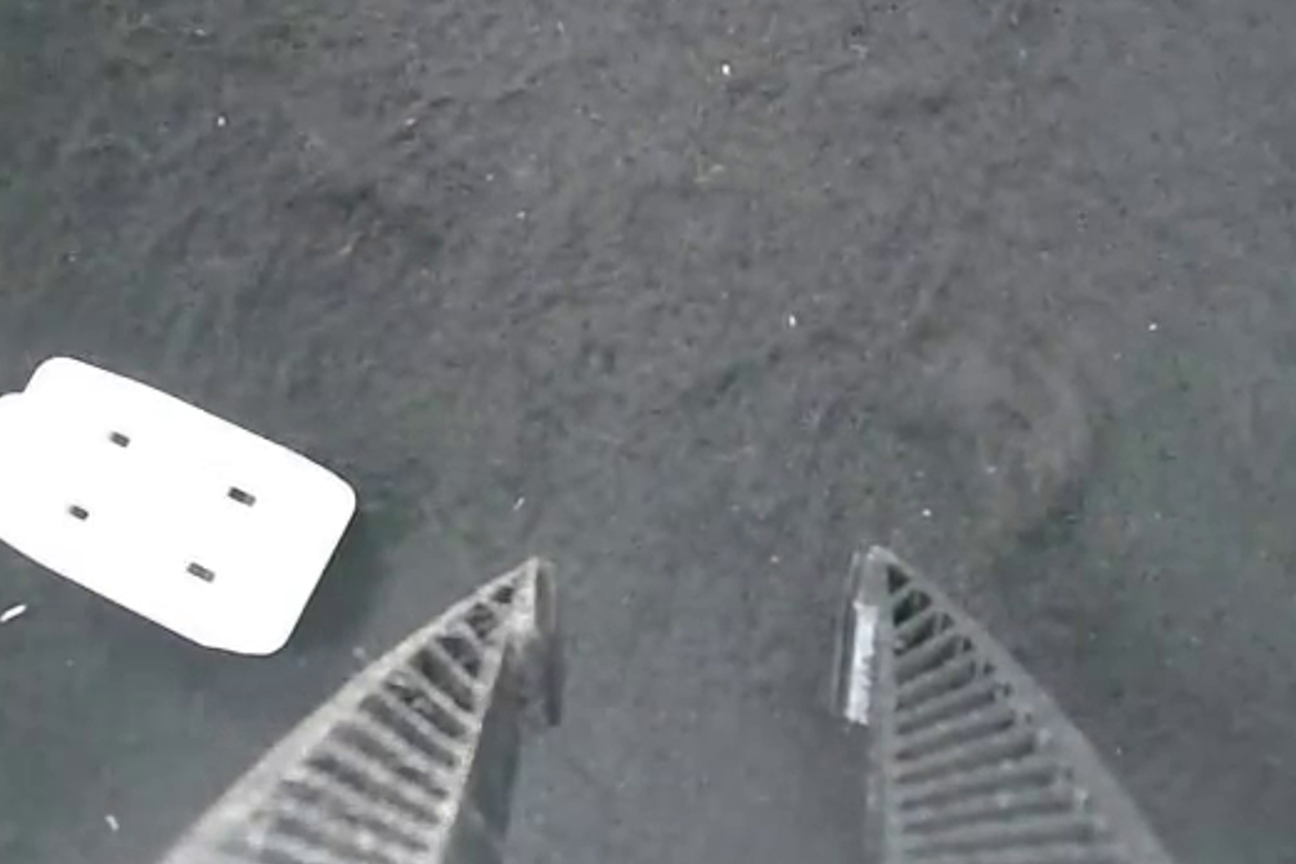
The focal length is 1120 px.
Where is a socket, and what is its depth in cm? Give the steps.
Location: (157, 500)
Edges: (54, 573), (148, 386)
Size in the image = sqrt((148 - 54)**2 + (573 - 386)**2) = 209 px
Actual size ~ 3.0 cm
Depth = focal length * actual size / size in the image = 1120 * 3.0 / 209 = 16.1 cm
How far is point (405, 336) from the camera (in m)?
0.186
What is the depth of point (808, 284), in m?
0.186
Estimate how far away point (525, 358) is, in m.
0.185
